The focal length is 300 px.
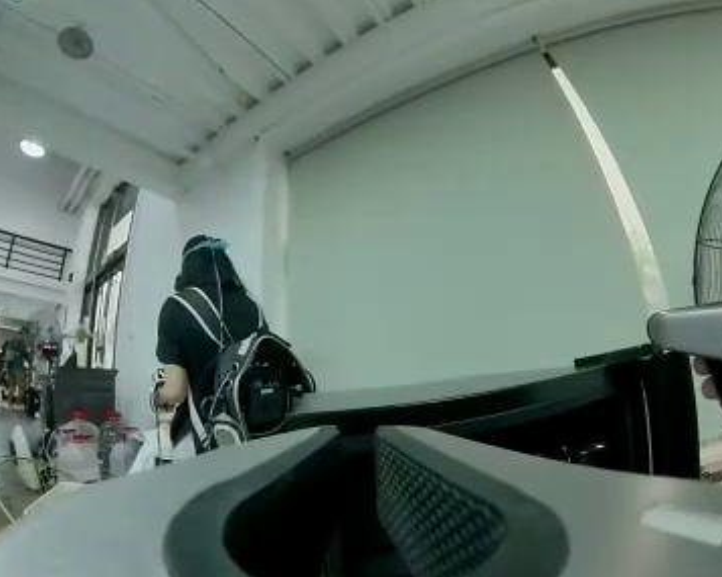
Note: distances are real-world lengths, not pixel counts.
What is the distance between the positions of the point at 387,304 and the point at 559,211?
0.90 m

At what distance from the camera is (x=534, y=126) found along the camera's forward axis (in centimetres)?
127.3

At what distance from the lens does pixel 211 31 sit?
4.462 feet

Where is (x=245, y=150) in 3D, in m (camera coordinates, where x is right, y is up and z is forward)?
(-0.865, 1.036, 2.088)

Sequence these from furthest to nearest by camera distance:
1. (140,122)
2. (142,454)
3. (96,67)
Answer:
(140,122) > (96,67) > (142,454)

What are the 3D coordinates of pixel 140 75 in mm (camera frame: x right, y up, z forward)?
(-1486, 1433, 1519)

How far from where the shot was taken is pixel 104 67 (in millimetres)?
1363

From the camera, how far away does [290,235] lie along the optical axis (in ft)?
6.36

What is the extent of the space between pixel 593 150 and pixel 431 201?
0.81 m

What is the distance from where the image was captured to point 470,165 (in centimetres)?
141.9

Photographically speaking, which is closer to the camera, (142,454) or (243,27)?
(142,454)

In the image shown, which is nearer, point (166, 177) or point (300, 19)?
point (300, 19)

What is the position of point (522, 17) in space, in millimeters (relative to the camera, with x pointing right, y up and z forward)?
(876, 1433, 1183)

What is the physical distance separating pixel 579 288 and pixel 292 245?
158.3cm

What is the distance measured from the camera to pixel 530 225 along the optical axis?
48.50 inches

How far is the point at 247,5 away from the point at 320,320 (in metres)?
1.86

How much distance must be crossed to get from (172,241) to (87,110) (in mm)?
1309

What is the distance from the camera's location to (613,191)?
106.3cm

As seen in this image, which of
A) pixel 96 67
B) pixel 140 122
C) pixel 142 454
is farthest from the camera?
pixel 140 122

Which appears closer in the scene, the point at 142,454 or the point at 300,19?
the point at 142,454

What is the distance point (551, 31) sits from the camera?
48.11 inches

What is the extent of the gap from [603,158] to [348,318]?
1452 mm

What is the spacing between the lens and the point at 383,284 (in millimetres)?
1543
